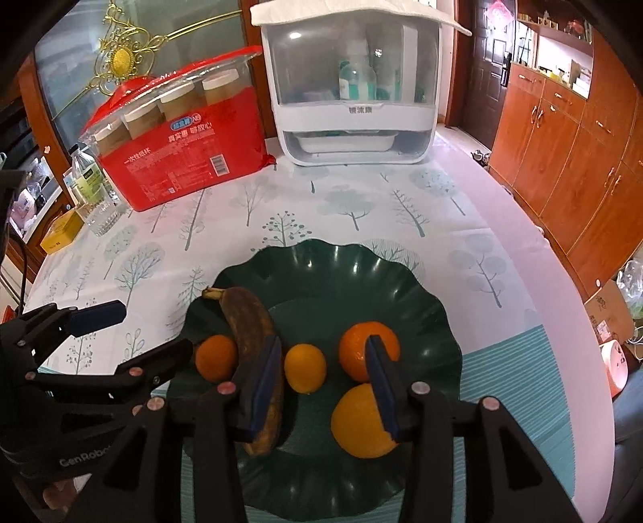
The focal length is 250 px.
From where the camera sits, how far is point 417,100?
0.273 m

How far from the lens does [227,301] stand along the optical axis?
0.196 metres

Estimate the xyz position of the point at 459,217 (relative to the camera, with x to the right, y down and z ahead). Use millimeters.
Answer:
(184, -80, 287)

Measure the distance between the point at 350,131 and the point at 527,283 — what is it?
317 millimetres

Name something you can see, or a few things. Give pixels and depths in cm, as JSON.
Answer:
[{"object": "brown overripe banana", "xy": [249, 322], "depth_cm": 18.0}, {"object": "small orange", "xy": [306, 368], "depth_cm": 16.1}, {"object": "dark green wavy bowl", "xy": [321, 266], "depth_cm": 23.2}, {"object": "white cabinet-like appliance", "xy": [353, 88], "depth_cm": 26.5}]

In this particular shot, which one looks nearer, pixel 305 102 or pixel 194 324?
pixel 194 324

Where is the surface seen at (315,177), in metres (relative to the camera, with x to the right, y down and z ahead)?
(-0.011, -0.153, 0.355)

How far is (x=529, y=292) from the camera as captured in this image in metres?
0.212

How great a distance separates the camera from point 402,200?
310 millimetres

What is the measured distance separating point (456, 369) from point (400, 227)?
0.587 feet

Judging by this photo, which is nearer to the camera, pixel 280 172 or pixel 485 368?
pixel 485 368

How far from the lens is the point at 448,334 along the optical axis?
17.4cm

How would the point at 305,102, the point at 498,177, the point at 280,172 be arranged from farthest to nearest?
the point at 498,177
the point at 280,172
the point at 305,102

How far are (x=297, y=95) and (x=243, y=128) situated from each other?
0.314 feet

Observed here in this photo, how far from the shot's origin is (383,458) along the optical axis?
13.7 centimetres

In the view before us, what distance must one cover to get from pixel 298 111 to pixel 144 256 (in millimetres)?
303

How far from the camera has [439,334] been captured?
0.582ft

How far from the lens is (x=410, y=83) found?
0.255m
